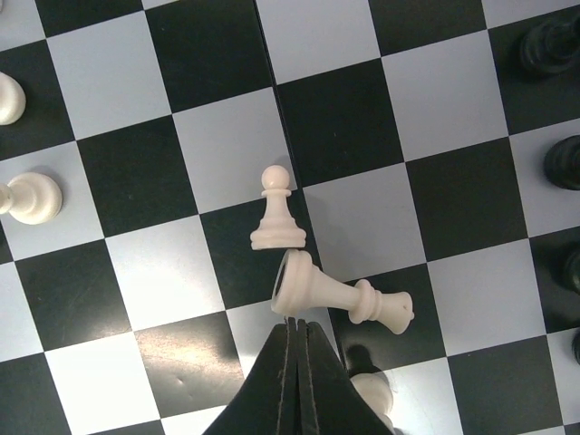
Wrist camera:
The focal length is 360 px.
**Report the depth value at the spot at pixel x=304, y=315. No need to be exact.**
0.11 metres

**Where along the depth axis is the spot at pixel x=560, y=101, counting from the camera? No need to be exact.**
0.10 metres

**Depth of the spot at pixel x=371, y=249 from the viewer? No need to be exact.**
0.11 metres

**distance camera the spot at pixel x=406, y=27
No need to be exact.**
0.10 metres

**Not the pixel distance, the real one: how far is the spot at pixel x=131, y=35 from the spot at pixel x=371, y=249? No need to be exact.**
0.10 metres

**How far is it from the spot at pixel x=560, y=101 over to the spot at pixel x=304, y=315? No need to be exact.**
0.10 metres

